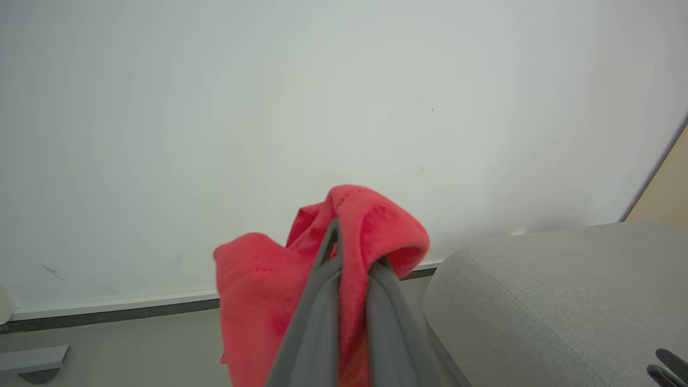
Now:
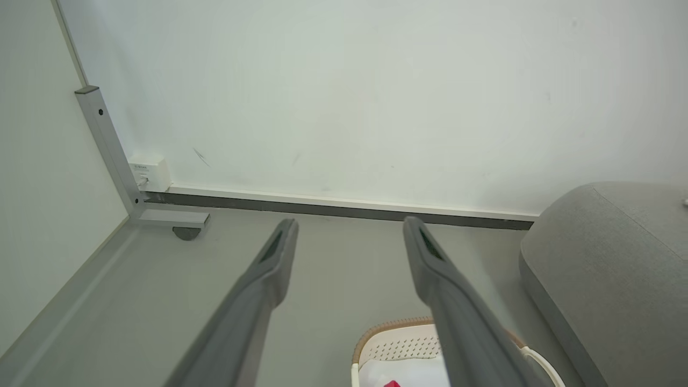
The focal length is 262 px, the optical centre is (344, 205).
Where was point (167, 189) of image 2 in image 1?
[11, 317]
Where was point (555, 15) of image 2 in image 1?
[414, 105]
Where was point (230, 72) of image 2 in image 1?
[79, 177]
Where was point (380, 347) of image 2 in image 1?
out of view
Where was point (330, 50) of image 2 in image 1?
[203, 146]
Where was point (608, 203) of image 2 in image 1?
[481, 269]
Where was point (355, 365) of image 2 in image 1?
out of view
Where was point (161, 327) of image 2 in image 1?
out of view
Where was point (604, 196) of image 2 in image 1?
[477, 262]
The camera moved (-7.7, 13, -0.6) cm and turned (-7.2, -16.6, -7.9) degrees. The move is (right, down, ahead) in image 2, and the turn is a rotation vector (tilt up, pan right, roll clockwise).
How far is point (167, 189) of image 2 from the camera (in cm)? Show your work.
Match in image 1: (11, 317)
Lens distortion: too large to triangulate
Depth by eye ≈ 77.4 cm
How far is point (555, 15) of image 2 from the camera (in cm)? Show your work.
Match in image 1: (414, 105)
Lens distortion: too large to triangulate
Depth by eye ≈ 54.7 cm
